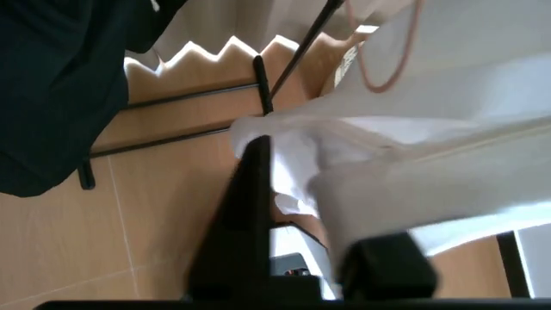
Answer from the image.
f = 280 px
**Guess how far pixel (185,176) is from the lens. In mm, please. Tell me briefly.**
The z-distance from the camera to pixel (185,176) is 1133 millimeters.

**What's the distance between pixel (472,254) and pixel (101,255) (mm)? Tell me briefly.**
Pixel (472,254) and pixel (101,255) sit about 1622 millimeters from each other.

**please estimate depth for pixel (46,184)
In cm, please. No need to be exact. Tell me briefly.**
Pixel (46,184) sits 44 centimeters from the camera.

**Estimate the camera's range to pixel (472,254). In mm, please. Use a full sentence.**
Seen from the camera, pixel (472,254) lies at a depth of 1325 millimeters.

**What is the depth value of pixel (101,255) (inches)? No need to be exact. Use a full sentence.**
From where the picture was taken, pixel (101,255) is about 41 inches away.

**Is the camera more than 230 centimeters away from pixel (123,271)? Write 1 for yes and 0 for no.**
0

